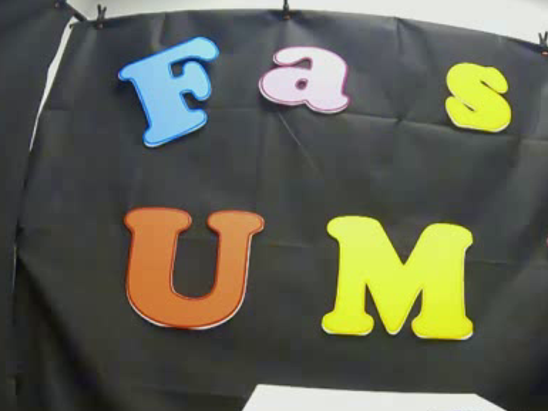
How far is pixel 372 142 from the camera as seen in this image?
1.04 meters

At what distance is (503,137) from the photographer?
1023mm

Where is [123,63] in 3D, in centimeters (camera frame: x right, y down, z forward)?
(-38.7, -44.8, 111.5)

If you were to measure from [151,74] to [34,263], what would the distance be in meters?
0.60

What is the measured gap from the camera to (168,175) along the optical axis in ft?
3.33

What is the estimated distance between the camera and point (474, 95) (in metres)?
1.07

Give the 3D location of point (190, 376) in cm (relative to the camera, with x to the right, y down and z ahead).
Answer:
(-17.5, 39.1, 85.6)

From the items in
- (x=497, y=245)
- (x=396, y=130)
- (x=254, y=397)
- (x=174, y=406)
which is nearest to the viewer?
(x=254, y=397)

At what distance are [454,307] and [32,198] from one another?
97.7 cm

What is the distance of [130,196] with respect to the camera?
992mm

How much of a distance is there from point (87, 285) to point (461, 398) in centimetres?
77.4

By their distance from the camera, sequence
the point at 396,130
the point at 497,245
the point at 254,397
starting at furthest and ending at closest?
the point at 396,130 → the point at 497,245 → the point at 254,397

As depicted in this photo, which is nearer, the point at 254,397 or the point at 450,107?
the point at 254,397

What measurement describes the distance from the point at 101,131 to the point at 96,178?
0.14 meters

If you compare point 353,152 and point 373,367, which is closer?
point 373,367

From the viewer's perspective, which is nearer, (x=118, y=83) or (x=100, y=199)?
(x=100, y=199)

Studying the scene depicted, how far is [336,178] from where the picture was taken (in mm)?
1017

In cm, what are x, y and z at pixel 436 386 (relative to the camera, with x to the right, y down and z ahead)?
(35.0, 41.8, 84.6)

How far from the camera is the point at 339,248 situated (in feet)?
3.16

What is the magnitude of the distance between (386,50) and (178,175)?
0.66 metres

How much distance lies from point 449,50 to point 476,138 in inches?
12.53

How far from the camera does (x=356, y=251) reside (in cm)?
95.9

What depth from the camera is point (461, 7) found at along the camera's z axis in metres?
1.20
